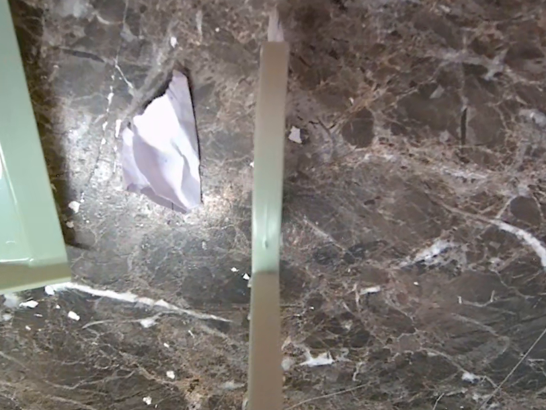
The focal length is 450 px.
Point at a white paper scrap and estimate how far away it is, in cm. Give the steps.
Pixel: (165, 150)
Edges: (121, 144), (198, 140)
Size in the image = sqrt((198 - 121)**2 + (144 - 140)**2) = 77 px
Physical size ~ 3.6 cm
Distance = focal length * physical size / size in the image = 450 * 3.6 / 77 = 21.0 cm
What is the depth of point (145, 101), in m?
0.206
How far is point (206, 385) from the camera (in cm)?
28.3
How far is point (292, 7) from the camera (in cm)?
18.9
